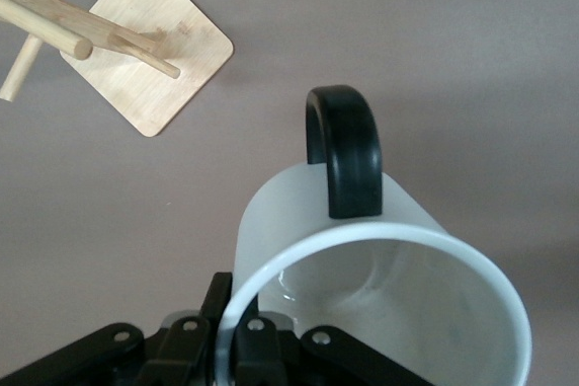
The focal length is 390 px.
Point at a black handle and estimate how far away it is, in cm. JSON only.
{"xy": [341, 128], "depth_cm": 11.6}
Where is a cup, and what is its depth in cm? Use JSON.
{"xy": [337, 211], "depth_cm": 11.7}
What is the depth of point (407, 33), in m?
0.473
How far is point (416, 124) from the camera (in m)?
0.490
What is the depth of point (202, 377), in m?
0.105
